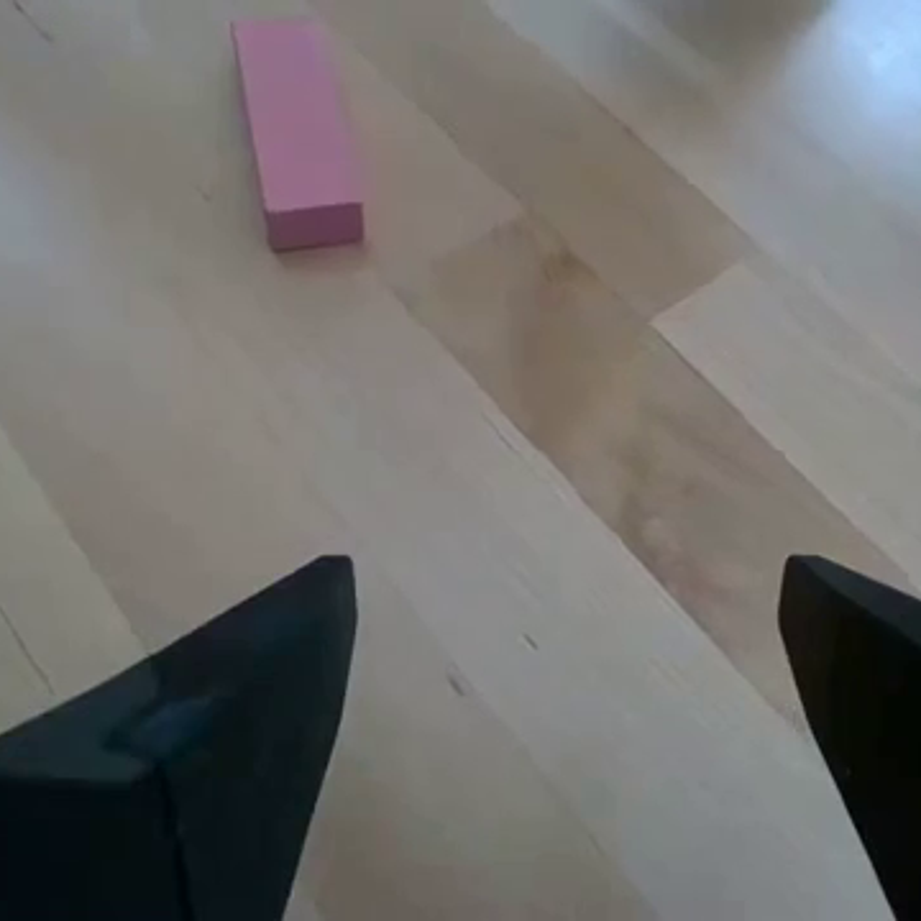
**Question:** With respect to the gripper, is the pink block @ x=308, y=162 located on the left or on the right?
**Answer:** Left.

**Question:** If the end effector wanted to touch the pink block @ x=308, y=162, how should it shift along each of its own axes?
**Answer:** 60 millimeters left, 53 millimeters up, 129 millimeters forward.

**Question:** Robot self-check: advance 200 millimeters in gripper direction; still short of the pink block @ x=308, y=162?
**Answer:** No.

